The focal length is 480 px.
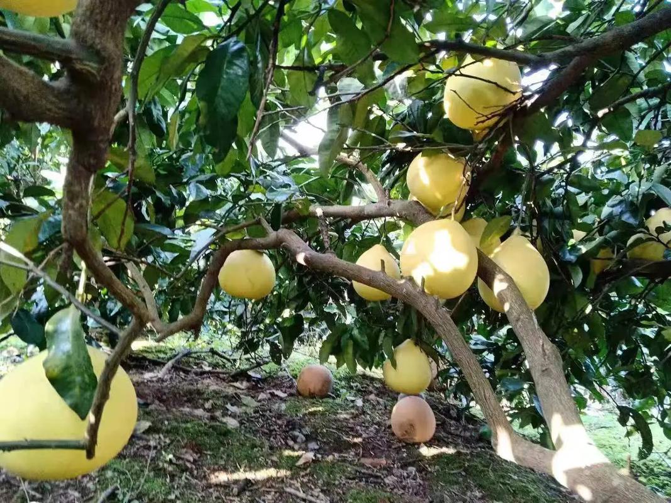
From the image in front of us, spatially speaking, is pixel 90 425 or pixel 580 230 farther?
pixel 580 230

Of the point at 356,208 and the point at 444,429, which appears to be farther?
the point at 444,429

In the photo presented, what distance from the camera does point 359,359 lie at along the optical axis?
7.51 ft

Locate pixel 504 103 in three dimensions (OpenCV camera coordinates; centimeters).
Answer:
(38, -33, 107)

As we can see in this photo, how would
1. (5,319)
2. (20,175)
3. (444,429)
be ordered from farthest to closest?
(444,429)
(20,175)
(5,319)

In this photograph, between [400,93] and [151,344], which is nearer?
[400,93]

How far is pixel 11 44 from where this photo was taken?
1.17 feet

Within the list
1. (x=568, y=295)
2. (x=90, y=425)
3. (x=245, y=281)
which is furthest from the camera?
(x=245, y=281)

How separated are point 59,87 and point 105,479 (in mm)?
1487

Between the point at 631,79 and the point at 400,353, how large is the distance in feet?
4.39

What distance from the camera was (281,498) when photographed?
5.54 ft

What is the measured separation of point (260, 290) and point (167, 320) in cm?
61

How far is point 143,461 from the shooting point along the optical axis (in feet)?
5.46

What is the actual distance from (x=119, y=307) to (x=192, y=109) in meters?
1.26

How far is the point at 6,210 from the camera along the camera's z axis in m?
1.14

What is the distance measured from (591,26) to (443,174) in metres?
0.72

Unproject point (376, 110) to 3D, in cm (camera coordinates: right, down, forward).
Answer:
(14, -47, 159)

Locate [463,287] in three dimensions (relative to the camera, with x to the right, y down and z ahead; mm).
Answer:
(305, 84, 1137)

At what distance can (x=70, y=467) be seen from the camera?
62cm

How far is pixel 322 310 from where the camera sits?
2266mm

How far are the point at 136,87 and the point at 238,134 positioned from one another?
333 mm

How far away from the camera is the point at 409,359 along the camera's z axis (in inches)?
82.1

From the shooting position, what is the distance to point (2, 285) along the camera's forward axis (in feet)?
2.65
